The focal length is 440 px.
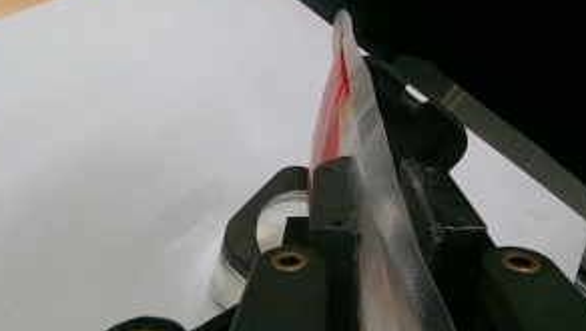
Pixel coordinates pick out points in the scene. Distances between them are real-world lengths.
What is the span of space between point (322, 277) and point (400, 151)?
0.520 feet

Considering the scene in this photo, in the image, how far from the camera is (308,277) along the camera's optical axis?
0.229 feet

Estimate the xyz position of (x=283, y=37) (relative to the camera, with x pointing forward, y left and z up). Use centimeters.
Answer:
(44.1, 0.7, 12.7)

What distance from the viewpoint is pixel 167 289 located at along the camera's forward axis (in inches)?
11.03

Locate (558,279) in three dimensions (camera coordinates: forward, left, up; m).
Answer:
(0.065, -0.043, -0.018)

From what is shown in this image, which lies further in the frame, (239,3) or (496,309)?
(239,3)

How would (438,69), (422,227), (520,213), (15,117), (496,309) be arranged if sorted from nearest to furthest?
(496,309), (422,227), (15,117), (520,213), (438,69)

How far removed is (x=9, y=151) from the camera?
1.005 ft

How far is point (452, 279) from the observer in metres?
0.08

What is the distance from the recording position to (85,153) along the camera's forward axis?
0.32 m

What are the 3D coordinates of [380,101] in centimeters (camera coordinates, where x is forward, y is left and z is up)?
(21.4, -4.4, 3.2)

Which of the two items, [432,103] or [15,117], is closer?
[432,103]

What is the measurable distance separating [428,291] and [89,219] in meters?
0.27

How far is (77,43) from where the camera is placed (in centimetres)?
37.2

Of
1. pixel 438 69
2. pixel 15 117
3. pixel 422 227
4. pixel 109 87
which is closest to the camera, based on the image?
pixel 422 227

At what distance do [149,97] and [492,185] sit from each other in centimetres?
31.9

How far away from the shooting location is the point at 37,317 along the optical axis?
0.835 ft

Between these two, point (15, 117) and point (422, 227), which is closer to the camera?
point (422, 227)

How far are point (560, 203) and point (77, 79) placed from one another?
455 mm

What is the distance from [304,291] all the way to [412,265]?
25mm

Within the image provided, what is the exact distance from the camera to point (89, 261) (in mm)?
279

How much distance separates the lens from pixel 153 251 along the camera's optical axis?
29.2cm

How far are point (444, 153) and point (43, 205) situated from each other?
0.821ft
